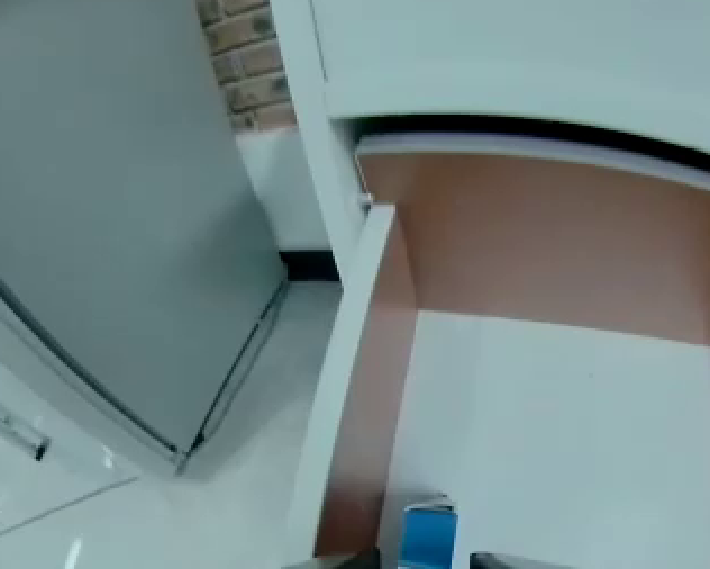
**What depth does the camera see point <120, 363> at?
[A] 44 centimetres [B] 83 centimetres**
A

**I'd like the distance from the camera to point <641, 302>.
[A] 9 centimetres [B] 17 centimetres [C] 31 centimetres**
B

**From the camera, how far is point <313, 527>?
[A] 10 centimetres [B] 5 centimetres [C] 20 centimetres**
A

**Give an estimate of the distance between point <120, 363> and point <264, 484>.
[A] 30 centimetres [B] 16 centimetres**
A

**Let me know the depth of point <264, 484>.
[A] 77 centimetres [B] 52 centimetres**
B

